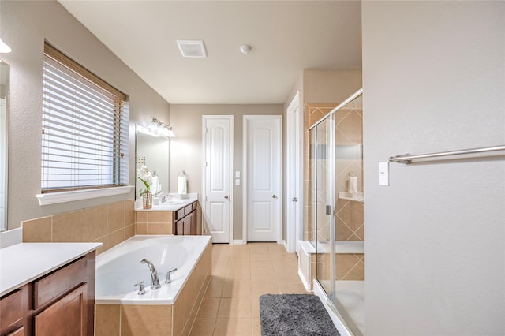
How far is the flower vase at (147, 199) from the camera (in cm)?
283.8
